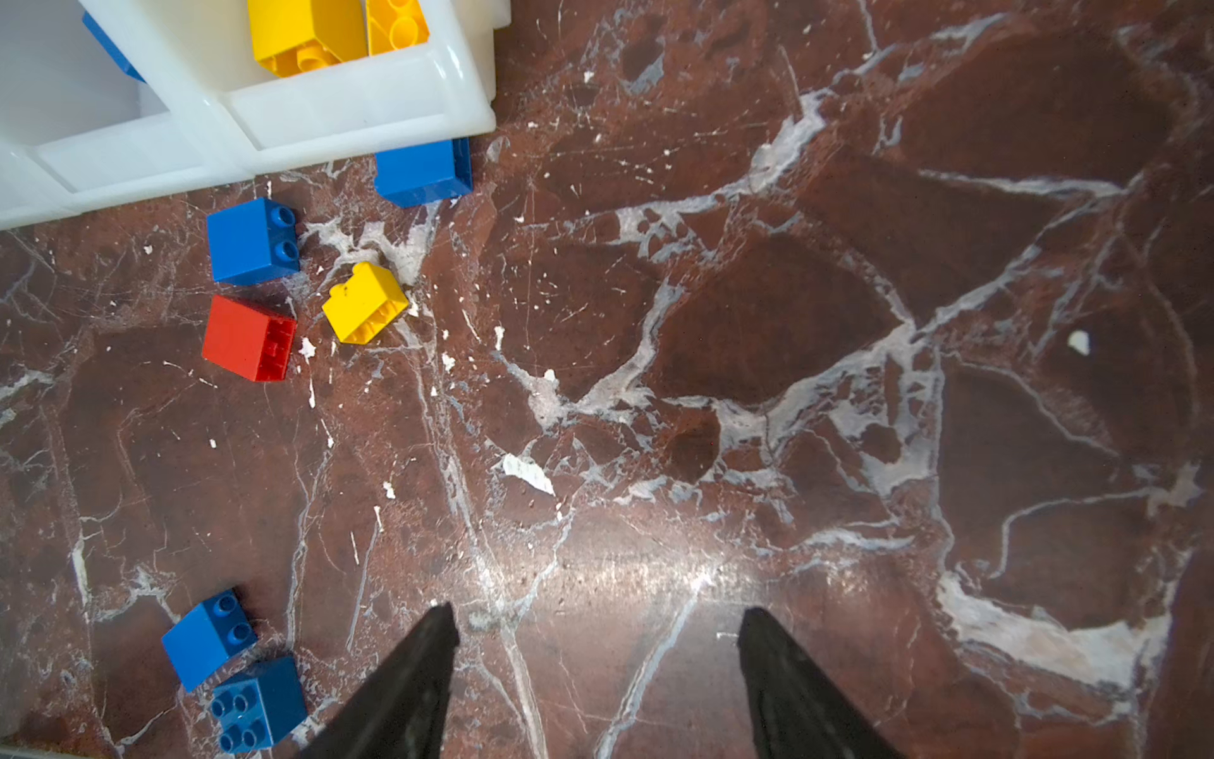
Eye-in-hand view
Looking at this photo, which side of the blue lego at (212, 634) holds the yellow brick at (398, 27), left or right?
Right.

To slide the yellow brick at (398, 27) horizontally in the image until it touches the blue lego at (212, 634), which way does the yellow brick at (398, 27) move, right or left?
Left.

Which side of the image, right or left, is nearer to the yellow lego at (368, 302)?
Left.

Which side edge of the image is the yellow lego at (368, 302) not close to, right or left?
Right.

